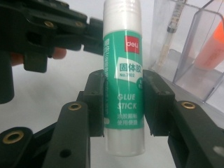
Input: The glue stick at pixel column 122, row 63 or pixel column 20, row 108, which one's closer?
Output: the glue stick at pixel column 122, row 63
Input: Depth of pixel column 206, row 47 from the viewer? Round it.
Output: 13 cm
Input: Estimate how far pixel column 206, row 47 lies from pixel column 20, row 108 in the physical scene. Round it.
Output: 23 cm
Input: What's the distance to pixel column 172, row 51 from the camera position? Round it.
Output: 16 cm
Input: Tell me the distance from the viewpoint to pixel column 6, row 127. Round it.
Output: 19 cm
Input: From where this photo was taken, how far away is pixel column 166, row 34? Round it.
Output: 16 cm
